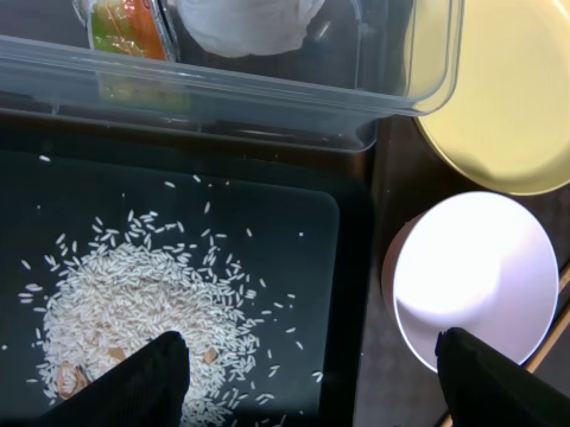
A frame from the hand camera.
Operator: The spot at column 122, row 345 is how far from the camera? Round it. Write numbers in words.
Robot: twenty-four centimetres
Operator: How far back from the lens is the spot at column 406, row 384? Round it. Write numbers in words.
Robot: twenty-seven centimetres
Operator: How far does the spot at column 282, row 403 sit from the spot at column 37, row 282? Round it. Write numbers in words.
Robot: seventeen centimetres
Operator: What's nearer the camera in this picture, the spot at column 386, row 102 or the spot at column 37, row 282?
Robot: the spot at column 386, row 102
